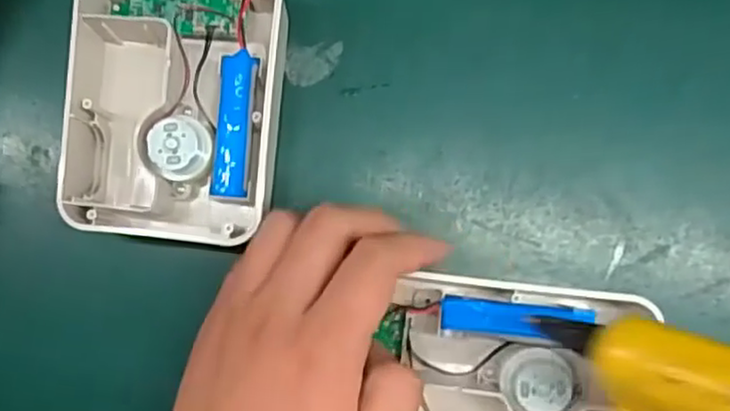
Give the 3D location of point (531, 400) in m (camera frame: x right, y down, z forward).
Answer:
(0.072, 0.087, 0.314)

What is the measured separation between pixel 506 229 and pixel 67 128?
21.9 cm

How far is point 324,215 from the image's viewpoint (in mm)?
309

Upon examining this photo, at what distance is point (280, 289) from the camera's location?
0.949 ft

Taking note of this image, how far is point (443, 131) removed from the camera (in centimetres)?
36.4

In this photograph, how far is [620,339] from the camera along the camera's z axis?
25.5cm

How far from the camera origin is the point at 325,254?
29.9 centimetres

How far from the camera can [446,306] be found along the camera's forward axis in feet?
1.067

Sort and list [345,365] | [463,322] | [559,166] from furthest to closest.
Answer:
1. [559,166]
2. [463,322]
3. [345,365]

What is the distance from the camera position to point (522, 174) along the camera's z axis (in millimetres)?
358

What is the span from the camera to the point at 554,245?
1.175ft

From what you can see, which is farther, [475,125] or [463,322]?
[475,125]

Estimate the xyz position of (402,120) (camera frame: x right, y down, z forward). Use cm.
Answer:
(1.7, -4.2, 36.4)

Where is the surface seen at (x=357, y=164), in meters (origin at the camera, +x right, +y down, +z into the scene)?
(-0.005, -0.020, 0.359)

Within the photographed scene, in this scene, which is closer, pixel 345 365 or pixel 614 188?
pixel 345 365

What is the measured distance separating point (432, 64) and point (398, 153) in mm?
47

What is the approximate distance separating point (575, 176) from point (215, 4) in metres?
0.194

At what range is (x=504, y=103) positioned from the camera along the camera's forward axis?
0.363m

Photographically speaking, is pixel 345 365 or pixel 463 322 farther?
pixel 463 322

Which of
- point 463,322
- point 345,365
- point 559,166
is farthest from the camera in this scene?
point 559,166

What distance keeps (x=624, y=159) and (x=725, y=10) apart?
0.078m

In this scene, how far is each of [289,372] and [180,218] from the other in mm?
118

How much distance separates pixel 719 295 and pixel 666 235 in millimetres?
38
